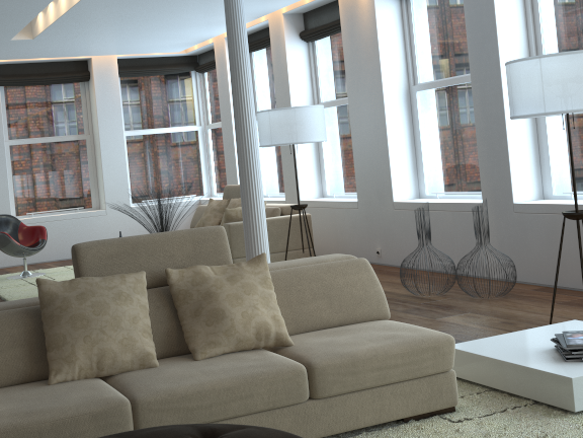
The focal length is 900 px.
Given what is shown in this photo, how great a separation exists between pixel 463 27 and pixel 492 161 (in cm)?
149

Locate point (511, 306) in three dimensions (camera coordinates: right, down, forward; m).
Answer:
(1.61, 0.63, 6.83)

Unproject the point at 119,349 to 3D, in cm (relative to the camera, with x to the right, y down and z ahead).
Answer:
(-75, 57, 392)

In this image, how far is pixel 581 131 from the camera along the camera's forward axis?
7.47 m

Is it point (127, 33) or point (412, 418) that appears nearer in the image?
point (412, 418)

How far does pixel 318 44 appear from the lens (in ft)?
36.3

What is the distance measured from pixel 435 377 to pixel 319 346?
55 centimetres

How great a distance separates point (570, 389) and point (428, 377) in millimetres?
602

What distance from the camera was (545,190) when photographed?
7.91 m

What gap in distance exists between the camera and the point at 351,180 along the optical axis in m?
10.7

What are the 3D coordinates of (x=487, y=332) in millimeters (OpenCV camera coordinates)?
(1261, 724, 6030)

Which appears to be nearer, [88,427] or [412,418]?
[88,427]

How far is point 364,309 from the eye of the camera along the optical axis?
465 centimetres

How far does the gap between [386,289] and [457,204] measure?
1.09 m

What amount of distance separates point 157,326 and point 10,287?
6699 millimetres

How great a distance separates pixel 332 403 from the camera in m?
3.97

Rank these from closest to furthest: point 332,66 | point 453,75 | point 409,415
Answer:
1. point 409,415
2. point 453,75
3. point 332,66

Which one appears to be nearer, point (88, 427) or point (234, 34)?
point (88, 427)

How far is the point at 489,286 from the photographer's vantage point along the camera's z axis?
23.4ft

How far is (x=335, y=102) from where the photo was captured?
1080 centimetres

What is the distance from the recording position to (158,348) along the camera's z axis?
163 inches

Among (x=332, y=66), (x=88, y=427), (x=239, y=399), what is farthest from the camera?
(x=332, y=66)

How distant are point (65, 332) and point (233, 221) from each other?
587 centimetres
